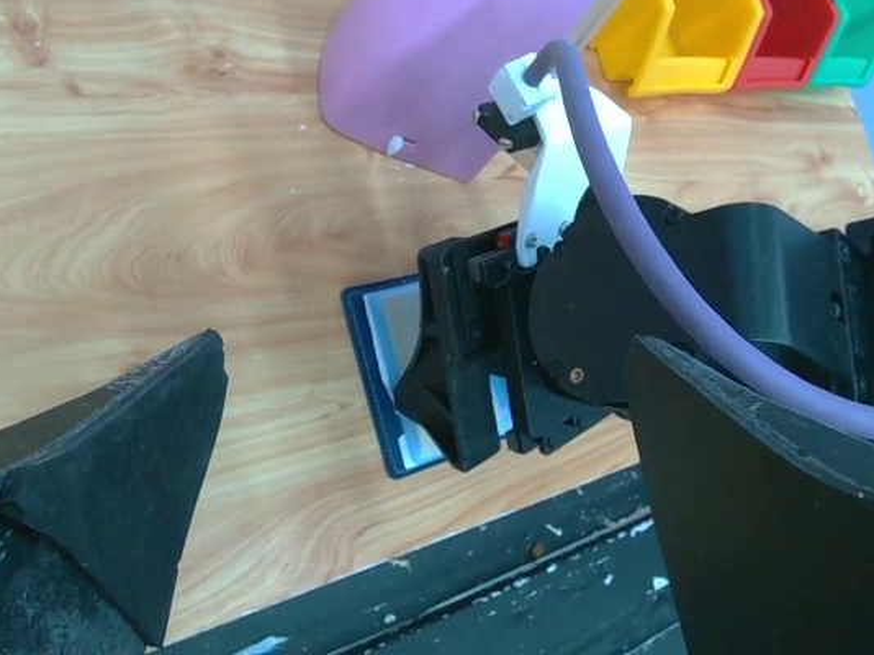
Q1. How much does the wrist need to advance for the fingertips to be even with the thin credit card (cm)? Digits only.
A1. 14.2

Q2. Tell me whether the thin credit card is left or right of the end effector.
A2. left

